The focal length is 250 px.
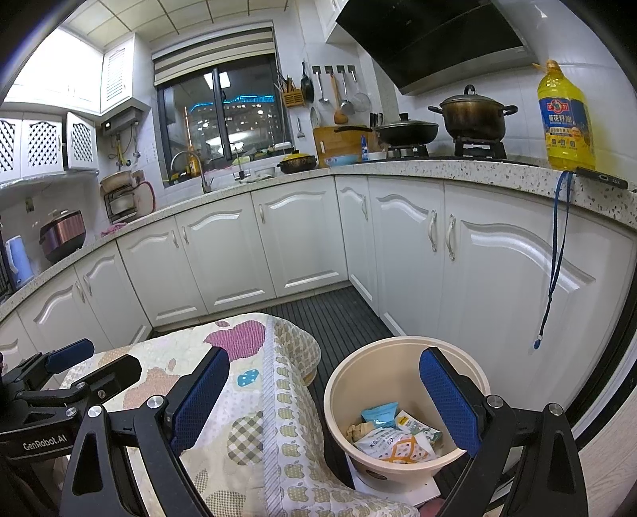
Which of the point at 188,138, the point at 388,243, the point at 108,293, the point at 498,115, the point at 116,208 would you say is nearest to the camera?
the point at 498,115

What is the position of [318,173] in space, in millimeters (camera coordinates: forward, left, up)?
(1247, 9, 595)

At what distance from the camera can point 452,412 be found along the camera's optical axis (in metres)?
0.074

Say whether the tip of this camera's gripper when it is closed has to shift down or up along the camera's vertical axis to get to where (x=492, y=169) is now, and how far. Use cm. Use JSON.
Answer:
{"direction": "up", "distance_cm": 22.5}

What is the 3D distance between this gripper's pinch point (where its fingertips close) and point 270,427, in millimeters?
189

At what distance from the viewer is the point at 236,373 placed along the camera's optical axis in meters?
0.342

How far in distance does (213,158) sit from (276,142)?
0.526 meters

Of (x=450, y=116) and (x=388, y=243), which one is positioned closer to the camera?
(x=450, y=116)

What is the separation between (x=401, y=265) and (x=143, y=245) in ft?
4.541

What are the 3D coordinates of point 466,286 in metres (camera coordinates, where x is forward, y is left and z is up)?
(0.496, -0.335, -0.007)

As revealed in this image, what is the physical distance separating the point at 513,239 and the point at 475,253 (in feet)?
0.378

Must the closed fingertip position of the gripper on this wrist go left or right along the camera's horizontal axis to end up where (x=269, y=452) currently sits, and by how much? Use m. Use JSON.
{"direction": "left", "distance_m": 0.056}

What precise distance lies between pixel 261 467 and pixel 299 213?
1.272 meters

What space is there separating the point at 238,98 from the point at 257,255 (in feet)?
4.535

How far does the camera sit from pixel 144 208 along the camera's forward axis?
152.7cm

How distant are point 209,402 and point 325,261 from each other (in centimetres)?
142.1

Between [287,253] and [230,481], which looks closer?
[230,481]

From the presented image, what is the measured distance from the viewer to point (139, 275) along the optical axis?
4.050 ft

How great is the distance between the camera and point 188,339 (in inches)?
17.21

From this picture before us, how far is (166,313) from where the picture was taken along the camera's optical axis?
4.557 ft

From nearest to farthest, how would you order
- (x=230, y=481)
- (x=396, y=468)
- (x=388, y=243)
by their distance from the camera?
(x=230, y=481), (x=396, y=468), (x=388, y=243)

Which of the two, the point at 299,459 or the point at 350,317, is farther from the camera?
the point at 350,317

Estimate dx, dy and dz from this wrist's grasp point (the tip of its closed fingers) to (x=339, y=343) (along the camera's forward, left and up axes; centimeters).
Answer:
(99.2, -9.0, -24.3)

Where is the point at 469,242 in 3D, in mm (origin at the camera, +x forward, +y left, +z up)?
(450, -318, 86)

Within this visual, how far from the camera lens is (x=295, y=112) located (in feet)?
5.037

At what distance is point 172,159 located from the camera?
1513 mm

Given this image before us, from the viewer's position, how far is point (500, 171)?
0.287 m
